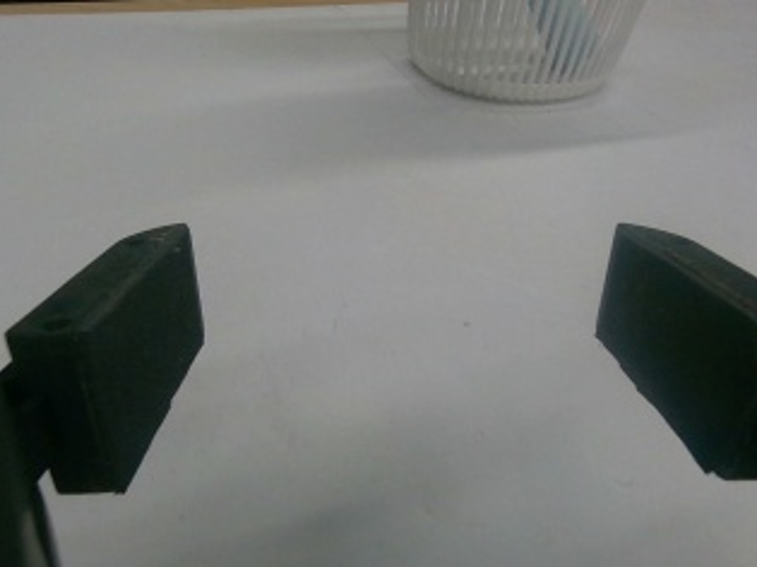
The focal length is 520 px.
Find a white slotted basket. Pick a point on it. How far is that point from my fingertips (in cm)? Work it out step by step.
Where the fingertips would meet: pixel (400, 266), depth ≈ 10.8 cm
White slotted basket: pixel (520, 51), depth ≈ 26.8 cm
Ahead = object depth - fingertip depth = 26.8 - 10.8 = 16.0 cm
Right of the fingertips ≈ 6.9 cm
Down from the fingertips ≈ -11.8 cm
Straight-line distance = sqrt(ahead^2 + right^2 + down^2) = sqrt(16.0^2 + 6.9^2 + (-11.8)^2) = 21.0 cm
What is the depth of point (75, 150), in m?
0.219
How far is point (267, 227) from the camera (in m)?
0.193
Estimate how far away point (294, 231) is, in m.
0.193
